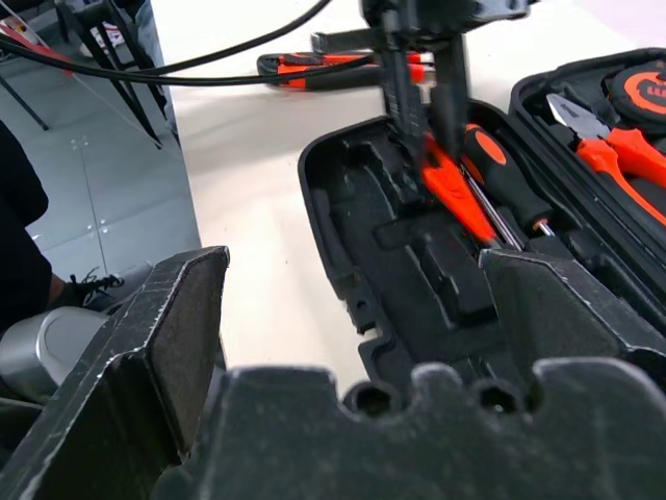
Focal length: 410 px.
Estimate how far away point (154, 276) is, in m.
0.072
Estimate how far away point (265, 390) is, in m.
0.051
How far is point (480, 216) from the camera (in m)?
0.220
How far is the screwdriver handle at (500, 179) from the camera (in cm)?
23.6
